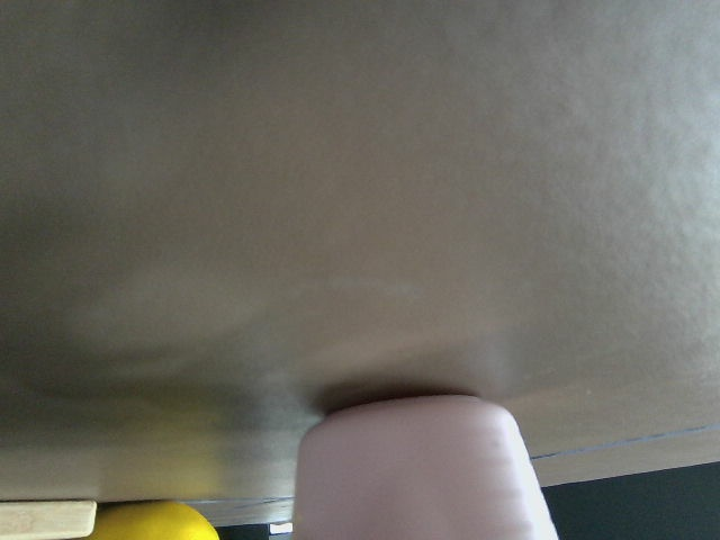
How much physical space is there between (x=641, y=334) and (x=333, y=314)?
6.4cm

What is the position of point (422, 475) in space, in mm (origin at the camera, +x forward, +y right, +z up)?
(107, 12, -42)

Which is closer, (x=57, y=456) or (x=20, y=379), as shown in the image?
(x=20, y=379)

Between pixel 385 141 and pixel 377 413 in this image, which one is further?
pixel 377 413

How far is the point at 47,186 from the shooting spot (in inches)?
1.73

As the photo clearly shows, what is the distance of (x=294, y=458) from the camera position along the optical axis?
8.19 inches

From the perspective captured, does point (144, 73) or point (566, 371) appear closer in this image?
point (144, 73)

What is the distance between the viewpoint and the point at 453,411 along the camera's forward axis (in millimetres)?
117

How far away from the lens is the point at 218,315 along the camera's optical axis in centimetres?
7.2

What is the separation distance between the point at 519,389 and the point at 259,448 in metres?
0.09

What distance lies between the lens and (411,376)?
4.38 inches

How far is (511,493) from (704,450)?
1.261ft

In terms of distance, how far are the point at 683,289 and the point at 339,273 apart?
56 mm

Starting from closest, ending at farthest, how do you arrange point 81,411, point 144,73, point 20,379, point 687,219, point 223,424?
point 144,73 < point 687,219 < point 20,379 < point 81,411 < point 223,424

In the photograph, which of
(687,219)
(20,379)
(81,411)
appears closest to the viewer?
(687,219)

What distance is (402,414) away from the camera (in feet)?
0.38

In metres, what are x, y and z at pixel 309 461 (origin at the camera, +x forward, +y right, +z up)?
(0.122, -0.012, -0.045)

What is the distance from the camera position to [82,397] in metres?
0.10

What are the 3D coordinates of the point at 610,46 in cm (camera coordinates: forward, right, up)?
(3.7, 1.8, 1.6)

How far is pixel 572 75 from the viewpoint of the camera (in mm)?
39

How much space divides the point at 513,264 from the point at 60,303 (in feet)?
0.19

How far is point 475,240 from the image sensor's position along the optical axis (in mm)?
60

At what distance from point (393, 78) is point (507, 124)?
1.1 cm
